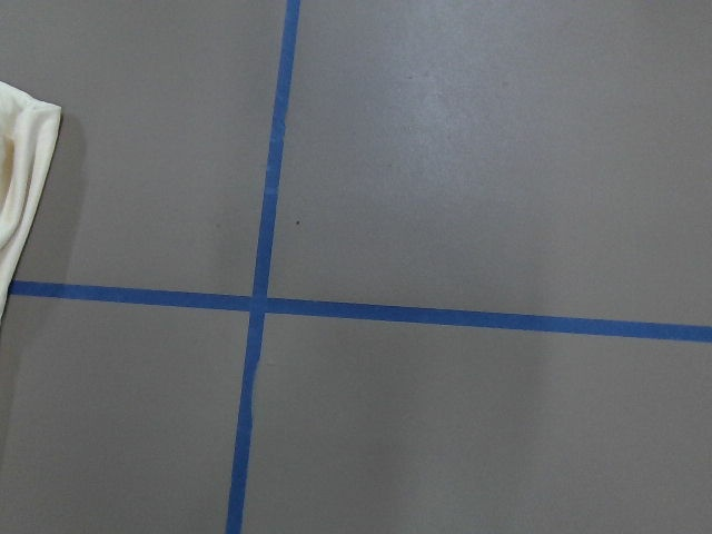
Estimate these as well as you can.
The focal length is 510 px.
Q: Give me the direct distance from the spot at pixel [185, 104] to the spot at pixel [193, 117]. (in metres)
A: 0.012 meters
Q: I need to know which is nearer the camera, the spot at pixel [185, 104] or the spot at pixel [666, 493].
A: the spot at pixel [666, 493]
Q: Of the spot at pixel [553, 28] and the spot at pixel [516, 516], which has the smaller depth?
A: the spot at pixel [516, 516]
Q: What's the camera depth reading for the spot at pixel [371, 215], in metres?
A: 0.347 meters
